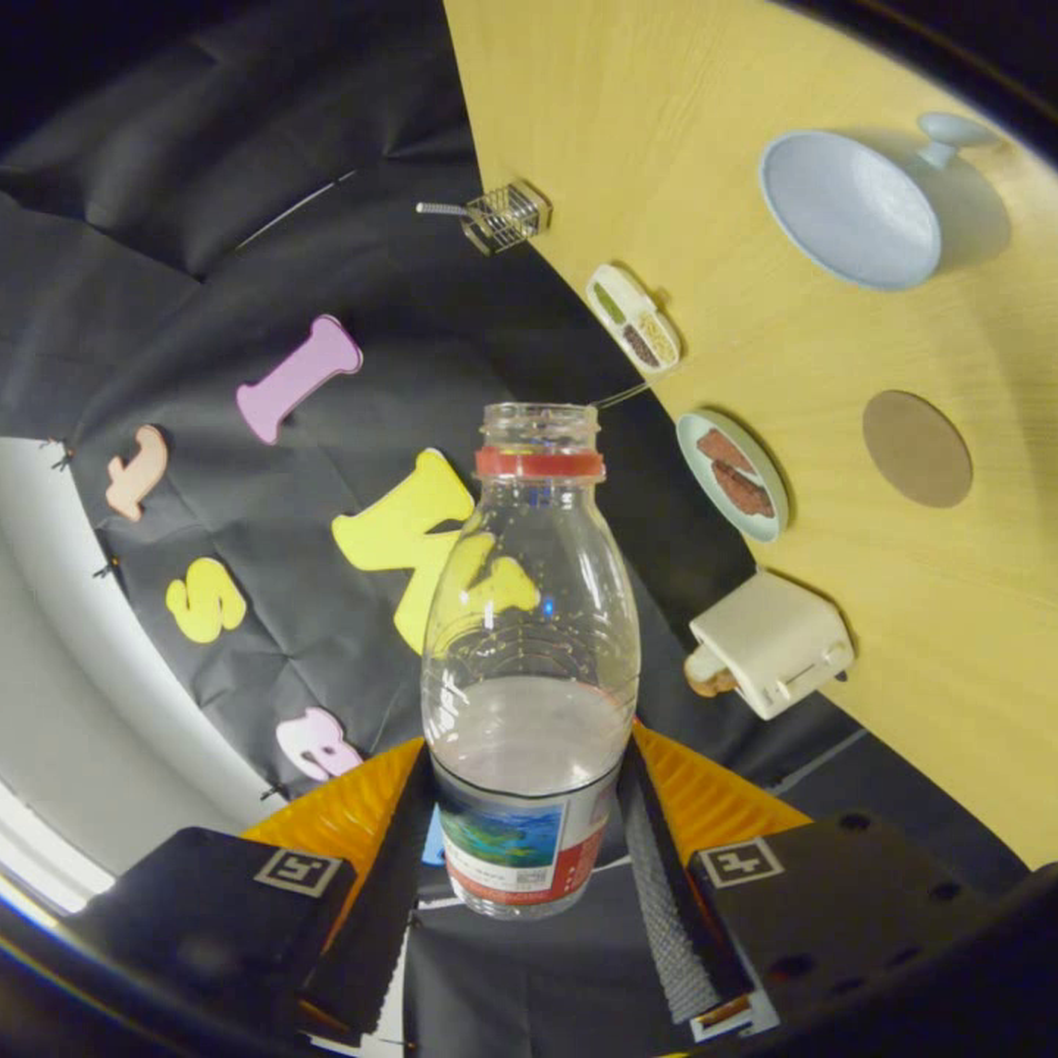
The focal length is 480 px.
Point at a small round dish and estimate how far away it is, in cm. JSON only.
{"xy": [744, 487], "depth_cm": 55.8}
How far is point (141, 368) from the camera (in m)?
0.82
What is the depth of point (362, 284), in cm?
80.7
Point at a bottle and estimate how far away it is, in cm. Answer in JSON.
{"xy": [535, 648], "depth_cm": 10.2}
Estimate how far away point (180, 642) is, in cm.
102.8
